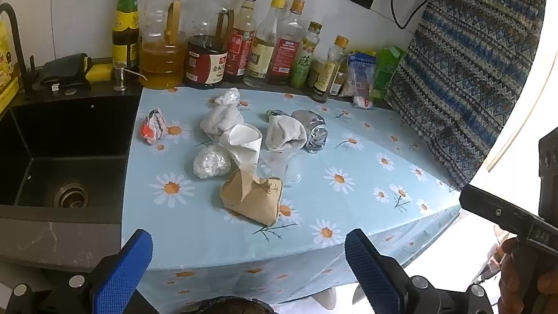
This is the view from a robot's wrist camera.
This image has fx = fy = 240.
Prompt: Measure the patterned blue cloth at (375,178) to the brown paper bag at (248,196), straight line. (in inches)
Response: Looks like 12.4 inches.

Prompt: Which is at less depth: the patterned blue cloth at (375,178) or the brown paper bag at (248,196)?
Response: That would be the brown paper bag.

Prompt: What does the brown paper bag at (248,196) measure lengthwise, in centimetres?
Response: It's about 8.3 centimetres long.

